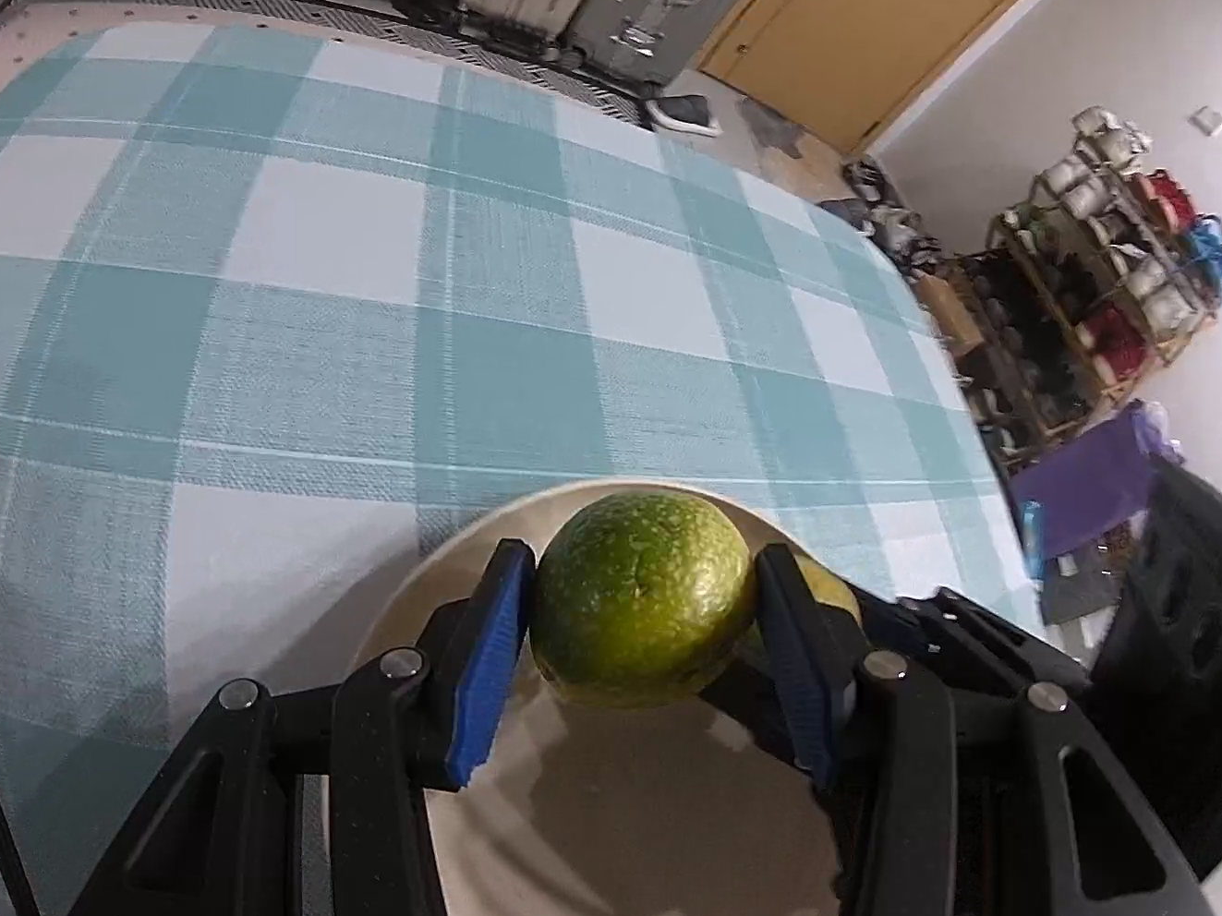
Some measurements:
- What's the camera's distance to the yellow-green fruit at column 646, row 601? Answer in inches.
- About 3.8 inches.
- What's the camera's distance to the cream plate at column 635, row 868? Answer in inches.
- About 5.6 inches.
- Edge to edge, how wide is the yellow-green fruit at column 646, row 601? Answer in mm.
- That'd be about 42 millimetres.
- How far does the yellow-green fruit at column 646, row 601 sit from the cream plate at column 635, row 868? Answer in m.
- Roughly 0.127 metres in a straight line.
